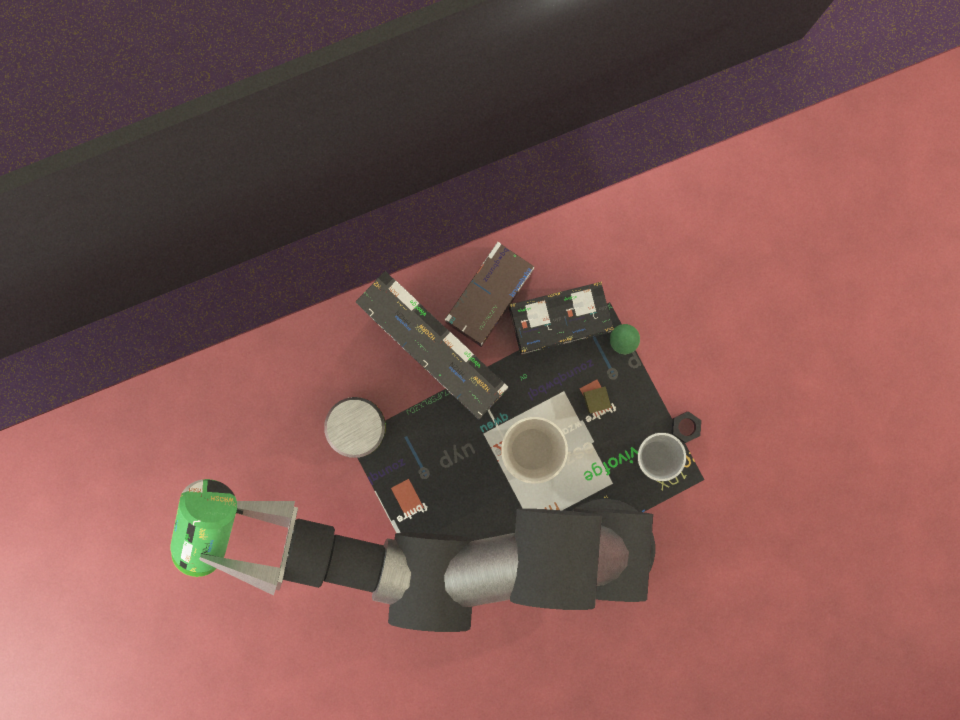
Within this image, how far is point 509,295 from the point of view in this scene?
215.8cm

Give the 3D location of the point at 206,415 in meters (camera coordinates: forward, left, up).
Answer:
(2.221, 0.389, -0.079)

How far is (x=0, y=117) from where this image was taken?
306.3 cm

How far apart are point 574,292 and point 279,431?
0.463 meters

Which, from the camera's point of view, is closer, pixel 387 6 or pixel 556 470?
pixel 556 470

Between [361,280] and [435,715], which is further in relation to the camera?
[361,280]

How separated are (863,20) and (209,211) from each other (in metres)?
1.399

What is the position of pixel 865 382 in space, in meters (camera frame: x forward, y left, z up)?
(2.222, -0.548, -0.032)

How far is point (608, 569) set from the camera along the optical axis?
1.995 meters

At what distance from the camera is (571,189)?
3055 mm

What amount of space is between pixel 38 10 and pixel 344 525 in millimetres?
1429

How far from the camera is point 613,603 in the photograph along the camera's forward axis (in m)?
2.208

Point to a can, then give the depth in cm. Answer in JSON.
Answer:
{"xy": [355, 427], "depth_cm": 218.5}

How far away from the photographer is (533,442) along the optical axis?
2.214m

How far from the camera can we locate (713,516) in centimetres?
221.4

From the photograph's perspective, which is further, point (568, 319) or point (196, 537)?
point (568, 319)

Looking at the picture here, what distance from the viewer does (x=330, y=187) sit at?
265.1cm

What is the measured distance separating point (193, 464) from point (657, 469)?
0.658 meters
